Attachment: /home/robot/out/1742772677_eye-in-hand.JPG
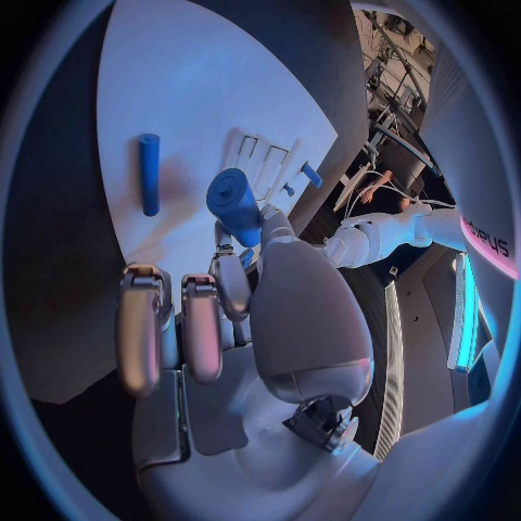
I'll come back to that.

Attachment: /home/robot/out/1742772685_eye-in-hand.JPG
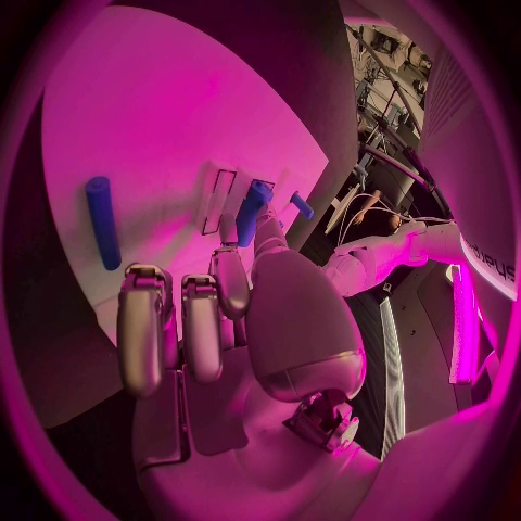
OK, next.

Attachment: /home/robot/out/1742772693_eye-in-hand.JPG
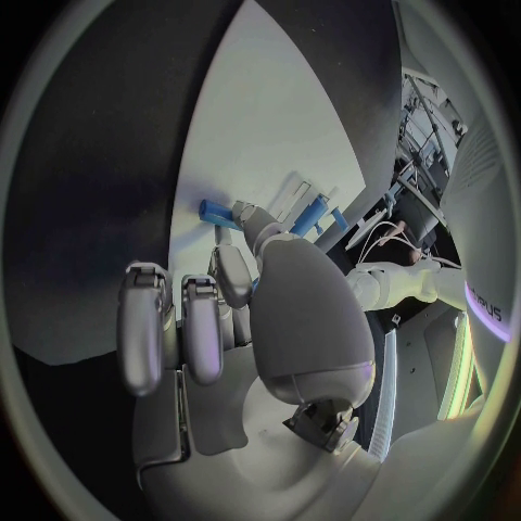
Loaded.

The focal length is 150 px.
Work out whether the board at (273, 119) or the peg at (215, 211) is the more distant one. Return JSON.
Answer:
{"estimate": "peg"}
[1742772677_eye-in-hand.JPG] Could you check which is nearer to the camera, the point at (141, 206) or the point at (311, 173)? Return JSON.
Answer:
{"estimate": "point at (141, 206)"}
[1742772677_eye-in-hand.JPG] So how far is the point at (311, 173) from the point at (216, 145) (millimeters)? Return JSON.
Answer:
{"estimate_mm": 185}
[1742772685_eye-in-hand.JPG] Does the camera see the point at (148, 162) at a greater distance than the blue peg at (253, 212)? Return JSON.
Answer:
{"estimate": false}
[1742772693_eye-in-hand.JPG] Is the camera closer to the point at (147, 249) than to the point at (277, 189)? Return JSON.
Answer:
{"estimate": true}
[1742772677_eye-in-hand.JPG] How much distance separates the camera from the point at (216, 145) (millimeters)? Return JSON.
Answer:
{"estimate_mm": 115}
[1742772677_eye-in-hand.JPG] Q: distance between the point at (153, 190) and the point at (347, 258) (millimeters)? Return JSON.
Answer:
{"estimate_mm": 405}
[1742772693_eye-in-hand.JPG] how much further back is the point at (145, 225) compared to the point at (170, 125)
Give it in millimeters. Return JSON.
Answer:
{"estimate_mm": 37}
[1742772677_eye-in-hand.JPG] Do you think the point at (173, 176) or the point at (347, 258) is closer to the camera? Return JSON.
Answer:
{"estimate": "point at (173, 176)"}
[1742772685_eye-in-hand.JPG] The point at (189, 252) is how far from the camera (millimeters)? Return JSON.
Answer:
{"estimate_mm": 153}
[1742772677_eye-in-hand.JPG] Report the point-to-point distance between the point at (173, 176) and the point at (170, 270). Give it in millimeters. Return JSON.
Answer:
{"estimate_mm": 121}
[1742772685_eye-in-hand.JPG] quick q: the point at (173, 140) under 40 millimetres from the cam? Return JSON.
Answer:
{"estimate": false}
